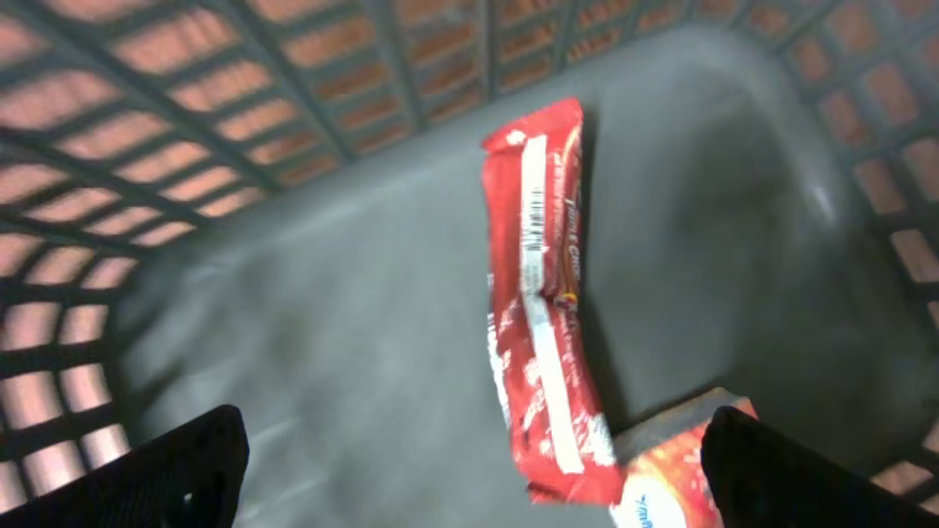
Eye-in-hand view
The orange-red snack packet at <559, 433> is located 114 millimeters from the end effector's fingertips.
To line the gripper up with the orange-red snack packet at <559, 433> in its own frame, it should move 36 millimeters to the right and 77 millimeters down.
